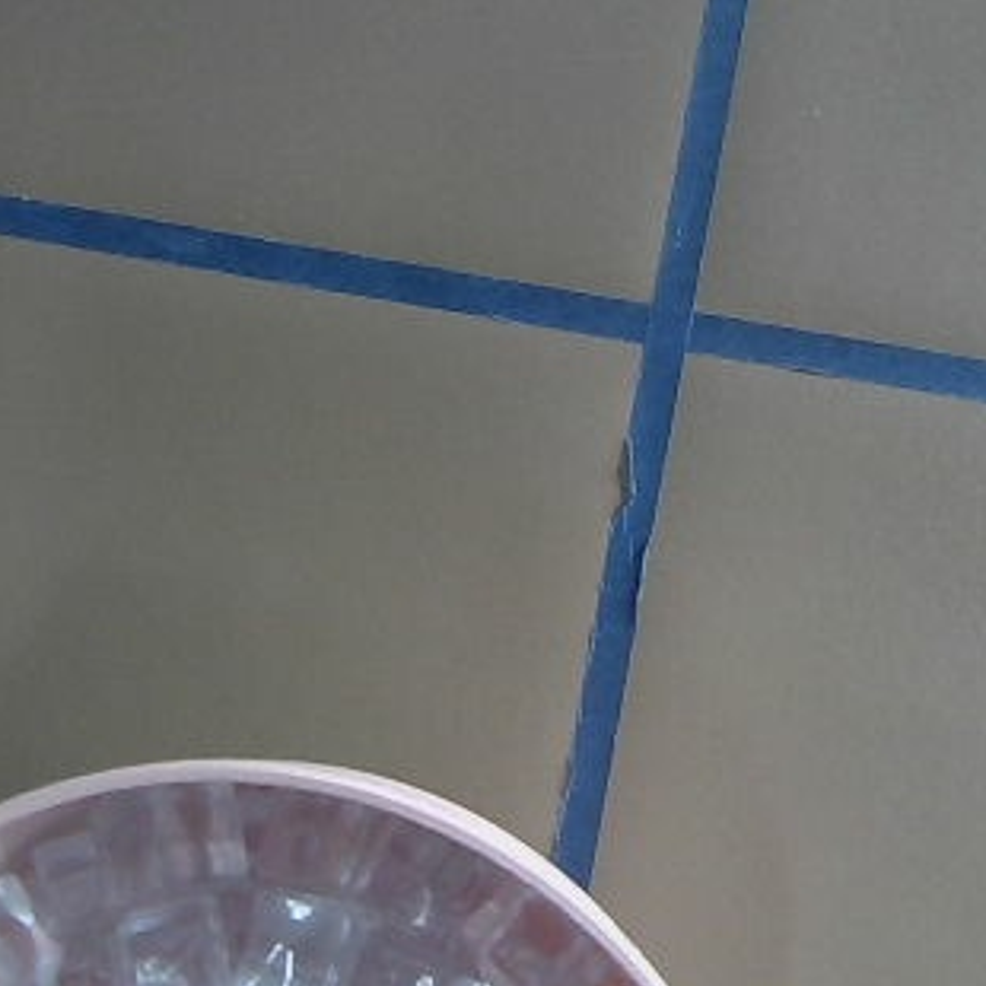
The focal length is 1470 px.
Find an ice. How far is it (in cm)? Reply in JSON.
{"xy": [294, 974], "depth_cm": 28.7}
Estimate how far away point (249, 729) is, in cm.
35.9
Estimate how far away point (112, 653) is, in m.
0.362
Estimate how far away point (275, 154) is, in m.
0.366
